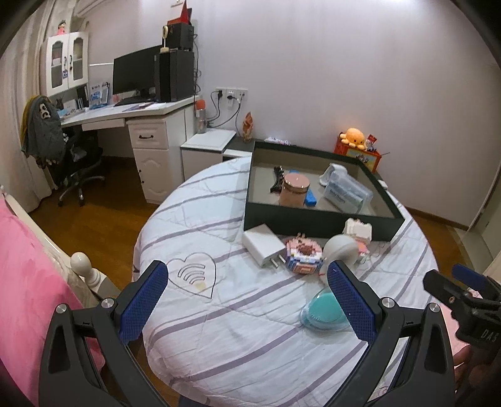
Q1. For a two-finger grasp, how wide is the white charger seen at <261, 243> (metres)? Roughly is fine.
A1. 0.04 m

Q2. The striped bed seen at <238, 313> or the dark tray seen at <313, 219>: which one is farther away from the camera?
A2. The dark tray

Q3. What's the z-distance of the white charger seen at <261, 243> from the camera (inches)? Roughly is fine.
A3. 10 in

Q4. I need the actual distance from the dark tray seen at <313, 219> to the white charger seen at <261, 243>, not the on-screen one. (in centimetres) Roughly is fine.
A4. 8 cm

